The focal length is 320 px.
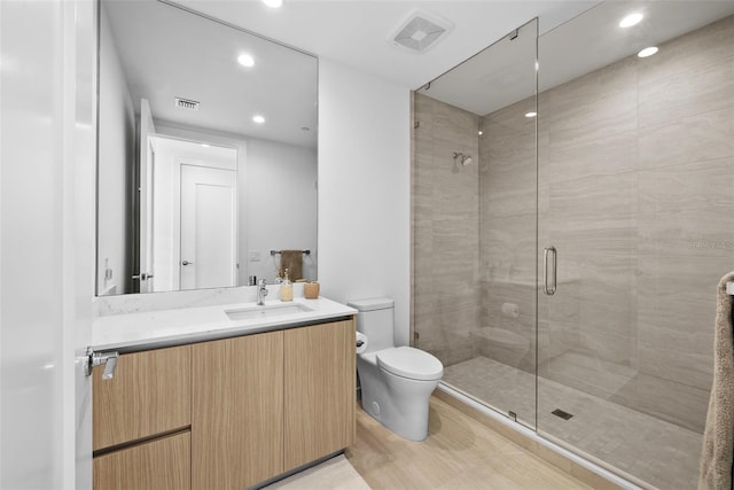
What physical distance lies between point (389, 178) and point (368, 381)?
5.08 ft

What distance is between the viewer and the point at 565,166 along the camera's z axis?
2.30 meters

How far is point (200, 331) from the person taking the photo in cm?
132

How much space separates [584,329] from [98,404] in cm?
272

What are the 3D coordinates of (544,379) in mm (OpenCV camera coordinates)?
(1238, 938, 2221)

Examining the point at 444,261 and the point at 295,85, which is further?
the point at 444,261

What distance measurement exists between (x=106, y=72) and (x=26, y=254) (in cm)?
175

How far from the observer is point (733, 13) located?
1.58 meters

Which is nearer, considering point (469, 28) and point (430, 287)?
point (469, 28)

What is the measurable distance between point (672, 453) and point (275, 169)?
2.76 m

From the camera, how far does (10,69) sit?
309 millimetres

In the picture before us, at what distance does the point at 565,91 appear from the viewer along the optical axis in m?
2.24

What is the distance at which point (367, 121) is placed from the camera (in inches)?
97.4

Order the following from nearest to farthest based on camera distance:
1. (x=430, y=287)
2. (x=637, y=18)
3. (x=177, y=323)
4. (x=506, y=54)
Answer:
(x=177, y=323) → (x=637, y=18) → (x=506, y=54) → (x=430, y=287)

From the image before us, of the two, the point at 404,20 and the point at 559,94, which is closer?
the point at 404,20

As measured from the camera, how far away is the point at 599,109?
212 centimetres

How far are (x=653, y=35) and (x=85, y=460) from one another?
2990 millimetres

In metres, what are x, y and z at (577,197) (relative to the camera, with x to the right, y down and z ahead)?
(1.49, -0.33, 2.26)

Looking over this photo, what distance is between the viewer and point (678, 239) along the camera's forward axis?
1754mm

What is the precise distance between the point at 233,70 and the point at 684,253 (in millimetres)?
2809

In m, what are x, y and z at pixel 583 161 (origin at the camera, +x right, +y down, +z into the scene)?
(1.51, -0.58, 2.22)

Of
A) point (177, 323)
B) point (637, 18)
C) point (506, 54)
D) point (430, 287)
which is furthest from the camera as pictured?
point (430, 287)

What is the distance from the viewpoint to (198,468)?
4.34 ft
